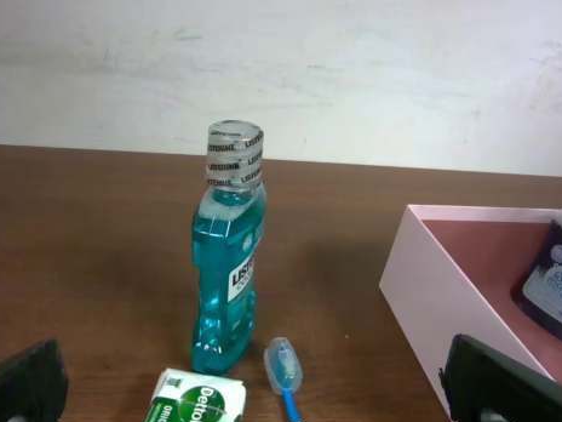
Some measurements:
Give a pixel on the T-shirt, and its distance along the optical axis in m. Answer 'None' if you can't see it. None
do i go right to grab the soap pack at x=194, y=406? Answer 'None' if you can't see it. no
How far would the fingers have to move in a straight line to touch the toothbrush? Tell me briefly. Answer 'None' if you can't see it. approx 0.190 m
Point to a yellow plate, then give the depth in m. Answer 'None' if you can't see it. None
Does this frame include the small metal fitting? no
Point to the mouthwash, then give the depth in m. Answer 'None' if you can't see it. x=228, y=267, 0.231 m
